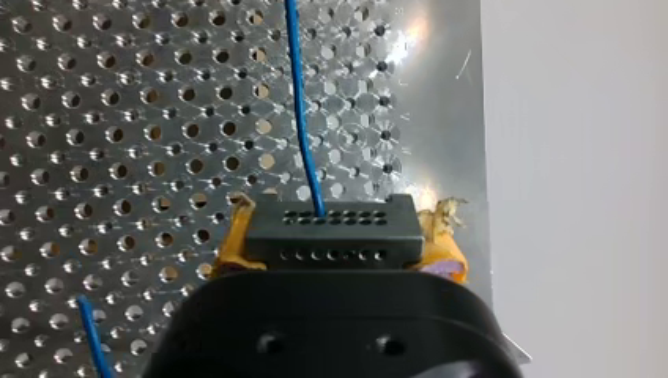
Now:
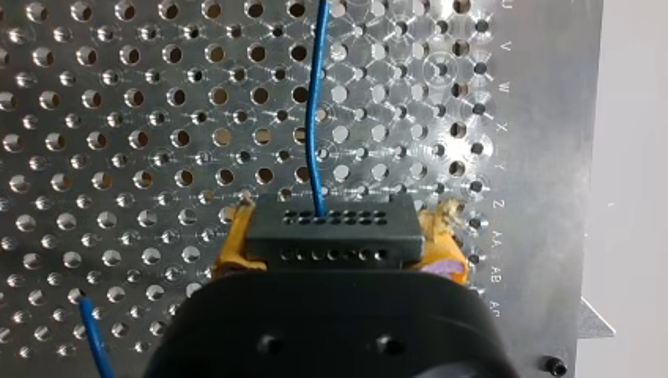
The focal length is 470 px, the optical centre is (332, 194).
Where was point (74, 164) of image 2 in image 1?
[58, 196]
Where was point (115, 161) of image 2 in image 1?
[97, 191]
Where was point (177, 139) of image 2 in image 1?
[153, 169]
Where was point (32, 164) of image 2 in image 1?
[18, 198]
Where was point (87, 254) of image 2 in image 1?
[69, 280]
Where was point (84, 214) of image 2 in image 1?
[66, 242]
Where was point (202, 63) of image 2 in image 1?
[176, 102]
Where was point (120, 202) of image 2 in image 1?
[101, 229]
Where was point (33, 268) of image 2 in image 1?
[16, 296]
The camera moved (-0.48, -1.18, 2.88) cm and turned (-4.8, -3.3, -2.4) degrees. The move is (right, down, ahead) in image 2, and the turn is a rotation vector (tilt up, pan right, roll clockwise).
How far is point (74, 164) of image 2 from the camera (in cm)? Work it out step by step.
In image 1: (58, 196)
Lens distortion: small
Corrected for the turn = (58, 196) rotated by (4.8, 3.3, 2.4) degrees = (93, 146)
Disparity in x = 93 − 74 = 19 px
Pixels from centre = 93 − 332 = -239 px
Depth = (focal length × move right − pixels from centre × move ahead) ÷ disparity = (470 × (-0.48) − (-239) × 2.88) ÷ 19 = (-225.6 − (-688.32)) ÷ 19 = 462.72 ÷ 19 = 24.4 cm
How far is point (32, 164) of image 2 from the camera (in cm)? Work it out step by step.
In image 1: (18, 198)
Lens distortion: small
Corrected for the turn = (18, 198) rotated by (4.8, 3.3, 2.4) degrees = (56, 147)
Disparity in x = 56 − 32 = 24 px
Pixels from centre = 56 − 332 = -276 px
Depth = (focal length × move right − pixels from centre × move ahead) ÷ disparity = (470 × (-0.48) − (-276) × 2.88) ÷ 24 = (-225.6 − (-794.88)) ÷ 24 = 569.28 ÷ 24 = 23.7 cm
